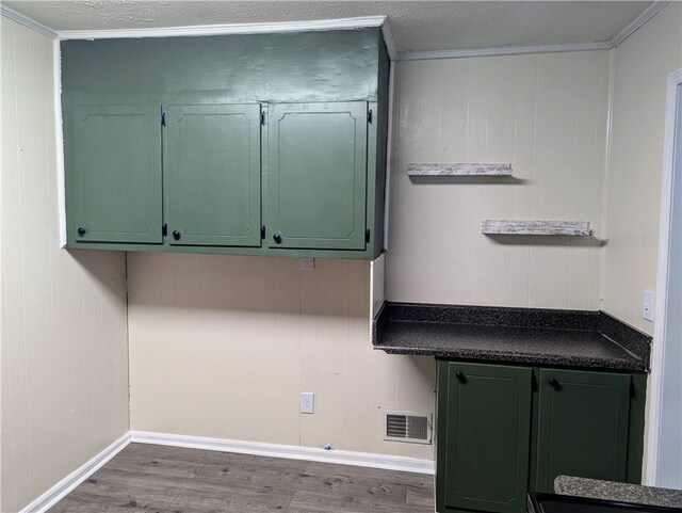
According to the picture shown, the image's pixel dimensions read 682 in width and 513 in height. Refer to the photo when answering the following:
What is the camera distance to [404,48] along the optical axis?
239 centimetres

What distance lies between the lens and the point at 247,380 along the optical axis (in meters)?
2.76

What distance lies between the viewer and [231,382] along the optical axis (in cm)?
278

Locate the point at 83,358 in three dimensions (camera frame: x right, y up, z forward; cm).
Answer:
(-138, -55, 249)

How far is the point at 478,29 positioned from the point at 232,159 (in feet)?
4.22

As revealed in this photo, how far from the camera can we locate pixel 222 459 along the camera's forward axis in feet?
8.84

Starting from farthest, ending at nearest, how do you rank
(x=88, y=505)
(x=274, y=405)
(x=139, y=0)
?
1. (x=274, y=405)
2. (x=88, y=505)
3. (x=139, y=0)

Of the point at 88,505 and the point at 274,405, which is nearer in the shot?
the point at 88,505

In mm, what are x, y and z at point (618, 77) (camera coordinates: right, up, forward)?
(1335, 861, 2236)

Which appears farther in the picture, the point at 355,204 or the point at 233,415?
the point at 233,415

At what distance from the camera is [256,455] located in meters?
2.74

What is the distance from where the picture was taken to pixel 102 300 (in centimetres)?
262

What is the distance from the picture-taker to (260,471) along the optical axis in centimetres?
256

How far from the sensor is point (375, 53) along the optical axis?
205cm

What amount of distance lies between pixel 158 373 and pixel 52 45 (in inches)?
73.4

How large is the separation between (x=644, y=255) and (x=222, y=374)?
2.27 m

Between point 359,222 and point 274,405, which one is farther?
point 274,405

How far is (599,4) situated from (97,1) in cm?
207

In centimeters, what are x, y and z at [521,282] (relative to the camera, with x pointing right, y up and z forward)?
(95, -13, 245)

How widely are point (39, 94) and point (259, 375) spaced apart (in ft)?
5.98

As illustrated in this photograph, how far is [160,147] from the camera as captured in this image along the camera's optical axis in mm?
2230

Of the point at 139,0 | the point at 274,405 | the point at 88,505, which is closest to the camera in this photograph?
the point at 139,0

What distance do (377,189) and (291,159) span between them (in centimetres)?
42
